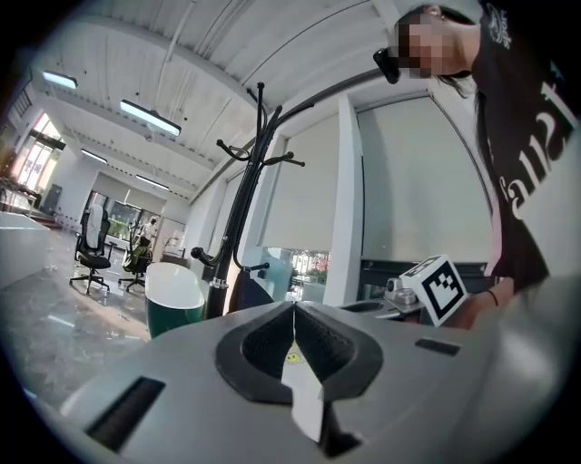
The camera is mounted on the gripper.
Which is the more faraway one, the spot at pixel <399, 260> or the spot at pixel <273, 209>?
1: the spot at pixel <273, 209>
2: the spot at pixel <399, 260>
1

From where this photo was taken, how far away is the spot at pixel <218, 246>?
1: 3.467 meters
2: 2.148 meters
2

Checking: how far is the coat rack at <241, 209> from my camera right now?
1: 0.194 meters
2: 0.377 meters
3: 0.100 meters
2

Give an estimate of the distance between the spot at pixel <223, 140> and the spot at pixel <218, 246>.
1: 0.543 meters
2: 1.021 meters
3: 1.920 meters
3

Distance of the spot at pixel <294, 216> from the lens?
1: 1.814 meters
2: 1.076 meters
2

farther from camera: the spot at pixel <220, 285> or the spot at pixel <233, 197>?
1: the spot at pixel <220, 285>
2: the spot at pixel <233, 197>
2

